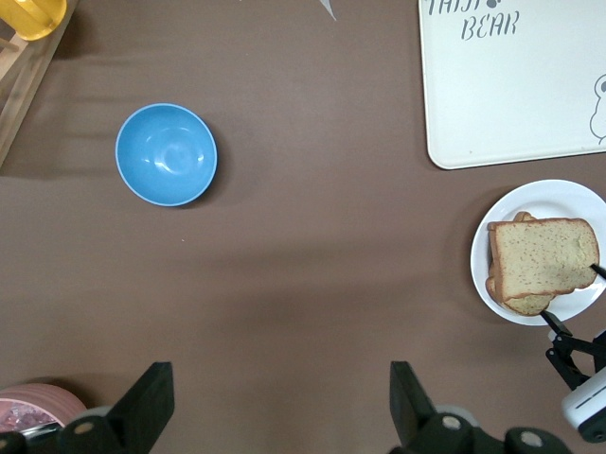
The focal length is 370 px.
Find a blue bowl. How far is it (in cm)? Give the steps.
Position in the image: (167, 153)
Edge pixels: (166, 103), (166, 206)
Size in the image = 206 - 103 = 103 px
Physical size ≈ 13.8 cm
Depth = focal length * physical size / size in the image = 370 * 13.8 / 103 = 49.6 cm
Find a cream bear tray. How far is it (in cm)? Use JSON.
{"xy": [511, 94], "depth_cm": 53.0}
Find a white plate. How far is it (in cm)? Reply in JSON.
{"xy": [568, 191], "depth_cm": 52.9}
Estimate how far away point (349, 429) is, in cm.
61.3
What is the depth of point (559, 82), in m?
0.528
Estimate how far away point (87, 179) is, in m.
0.539
